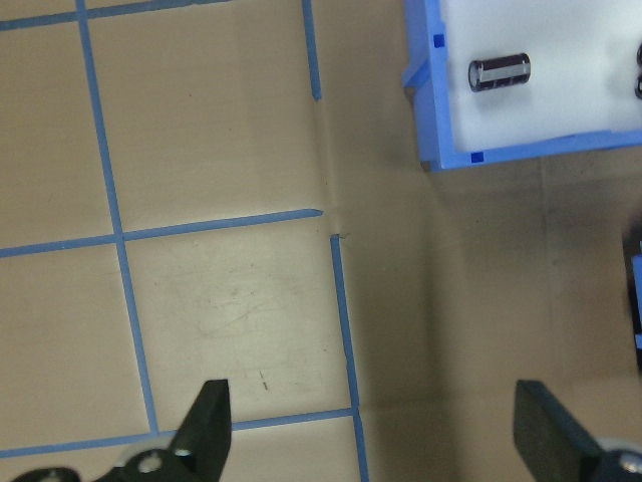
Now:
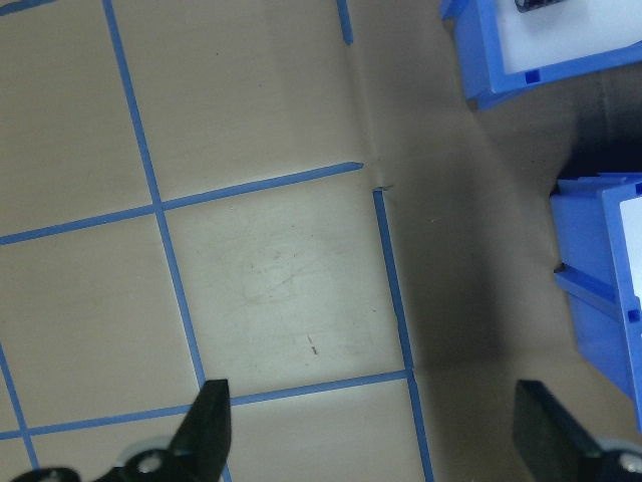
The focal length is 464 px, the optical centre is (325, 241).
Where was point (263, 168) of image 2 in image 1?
[227, 207]
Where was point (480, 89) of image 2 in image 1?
[433, 158]
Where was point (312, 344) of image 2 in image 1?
[263, 380]
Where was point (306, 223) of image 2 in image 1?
[265, 263]
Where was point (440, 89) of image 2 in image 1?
[398, 149]
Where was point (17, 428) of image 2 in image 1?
out of view
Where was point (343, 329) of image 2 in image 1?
[294, 367]
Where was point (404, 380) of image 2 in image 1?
[350, 417]
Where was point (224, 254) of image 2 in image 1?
[182, 288]
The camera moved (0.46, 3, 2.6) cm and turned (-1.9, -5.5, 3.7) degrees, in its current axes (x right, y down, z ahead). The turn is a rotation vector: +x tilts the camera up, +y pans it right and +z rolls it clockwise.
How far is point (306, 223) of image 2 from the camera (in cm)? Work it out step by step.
Match in image 1: (265, 263)
Lens distortion: small
With the camera's turn undone = (265, 263) rotated by (1.9, 5.5, -3.7) degrees = (311, 250)
Shift in y = 250 - 223 = 27 px
Pixels from centre = 250 - 241 = 9 px
Depth = (focal length * move down - pixels from centre * move ahead) / shift = (464 * 3 - 9 * 2.6) / 27 = (1392 - 23.4) / 27 = 1368.6 / 27 = 50.7 cm
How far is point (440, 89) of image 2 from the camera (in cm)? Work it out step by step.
Match in image 1: (398, 149)
Lens distortion: small
With the camera's turn undone = (398, 149) rotated by (1.9, 5.5, -3.7) degrees = (438, 125)
Shift in y = 125 - 89 = 36 px
Pixels from centre = 125 - 241 = -116 px
Depth = (focal length * move down - pixels from centre * move ahead) / shift = (464 * 3 - (-116) * 2.6) / 36 = (1392 - (-301.6)) / 36 = 1693.6 / 36 = 47.0 cm
